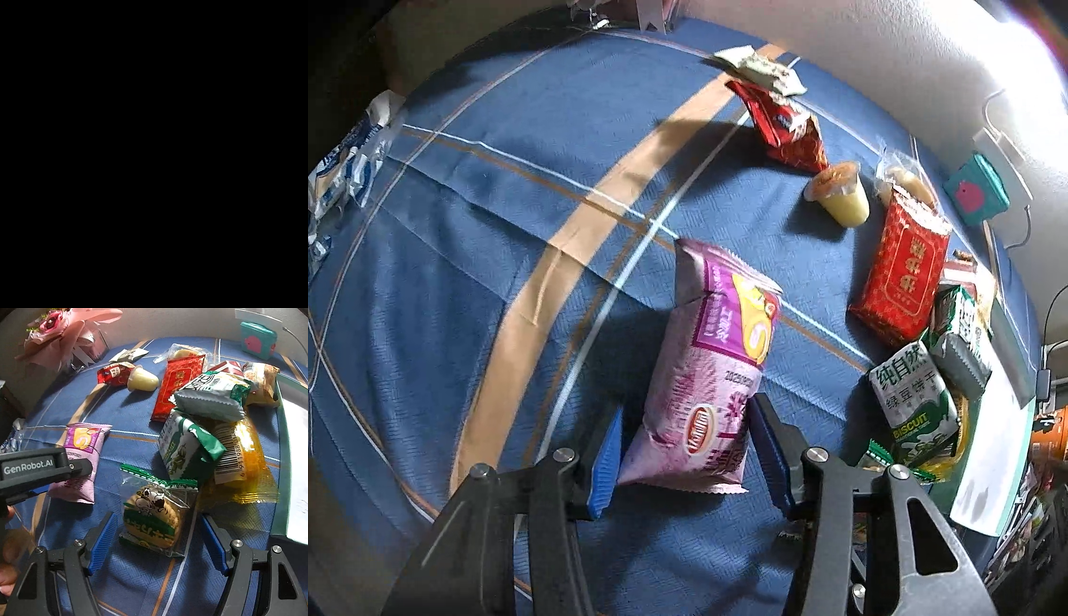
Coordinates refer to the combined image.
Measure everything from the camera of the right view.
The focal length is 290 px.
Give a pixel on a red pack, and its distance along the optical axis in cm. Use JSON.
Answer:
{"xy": [902, 275], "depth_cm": 15.2}

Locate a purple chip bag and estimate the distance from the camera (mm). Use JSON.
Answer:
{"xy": [712, 369], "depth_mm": 102}

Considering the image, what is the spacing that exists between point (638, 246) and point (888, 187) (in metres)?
0.192

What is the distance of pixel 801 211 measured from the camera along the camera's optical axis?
0.173m

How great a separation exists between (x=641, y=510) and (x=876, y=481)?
0.103 metres

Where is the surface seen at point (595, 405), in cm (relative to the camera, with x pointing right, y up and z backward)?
(-4.1, -3.7, -12.5)

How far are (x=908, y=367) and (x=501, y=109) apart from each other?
1.138 ft

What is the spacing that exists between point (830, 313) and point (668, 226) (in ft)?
0.349

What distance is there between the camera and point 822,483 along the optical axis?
63 mm

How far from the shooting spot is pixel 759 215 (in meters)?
0.165

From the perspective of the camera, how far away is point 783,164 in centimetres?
18.1

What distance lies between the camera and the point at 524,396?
0.119 metres

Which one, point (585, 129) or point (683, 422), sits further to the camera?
point (585, 129)

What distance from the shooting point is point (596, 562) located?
0.105 metres

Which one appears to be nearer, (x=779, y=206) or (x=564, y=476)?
(x=564, y=476)

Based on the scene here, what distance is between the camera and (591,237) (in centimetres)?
14.3

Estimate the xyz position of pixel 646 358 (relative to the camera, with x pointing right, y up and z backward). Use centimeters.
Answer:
(-1.8, -1.6, -13.4)

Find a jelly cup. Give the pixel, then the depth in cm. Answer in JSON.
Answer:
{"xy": [840, 197], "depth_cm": 14.9}

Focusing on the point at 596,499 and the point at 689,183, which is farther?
the point at 689,183

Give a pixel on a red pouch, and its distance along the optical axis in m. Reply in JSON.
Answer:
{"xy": [788, 128], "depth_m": 0.137}

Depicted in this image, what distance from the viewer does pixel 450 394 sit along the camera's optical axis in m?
0.111
